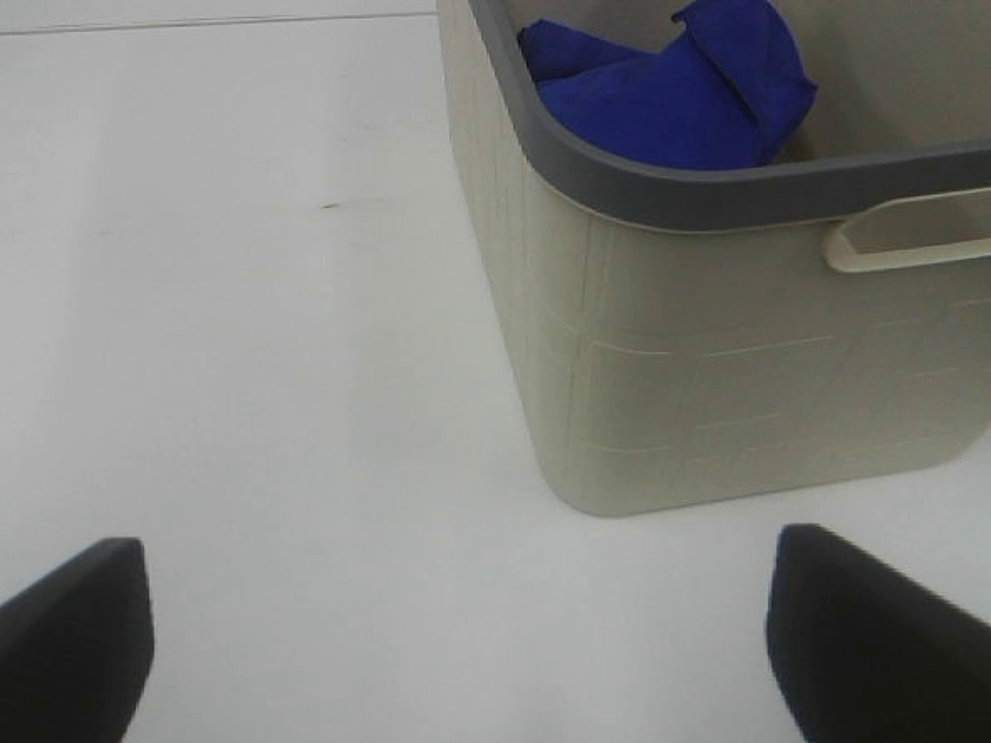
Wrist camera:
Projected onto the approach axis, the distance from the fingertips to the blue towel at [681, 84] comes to 36.4 cm.
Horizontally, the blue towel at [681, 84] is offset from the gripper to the right.
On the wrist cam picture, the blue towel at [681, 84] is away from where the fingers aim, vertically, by 5.6 cm up.
